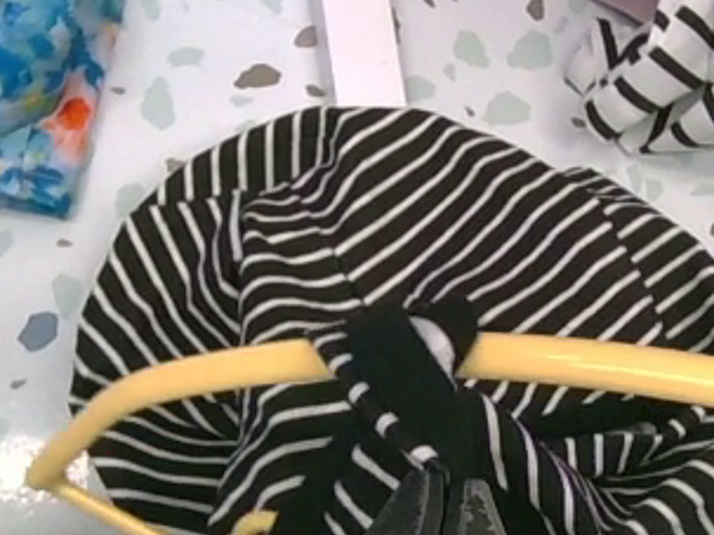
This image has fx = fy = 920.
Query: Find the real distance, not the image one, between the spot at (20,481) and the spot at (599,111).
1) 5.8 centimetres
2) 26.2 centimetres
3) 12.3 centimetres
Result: 2
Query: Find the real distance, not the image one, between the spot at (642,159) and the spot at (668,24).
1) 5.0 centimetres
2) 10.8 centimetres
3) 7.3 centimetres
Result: 3
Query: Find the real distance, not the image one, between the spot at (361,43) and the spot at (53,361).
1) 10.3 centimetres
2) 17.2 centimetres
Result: 2
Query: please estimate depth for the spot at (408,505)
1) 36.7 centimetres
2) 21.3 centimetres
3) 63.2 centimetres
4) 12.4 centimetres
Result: 4
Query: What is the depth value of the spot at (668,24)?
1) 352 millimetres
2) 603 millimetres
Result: 1
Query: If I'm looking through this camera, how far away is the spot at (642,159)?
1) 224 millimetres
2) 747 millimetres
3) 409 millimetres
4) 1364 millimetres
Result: 3
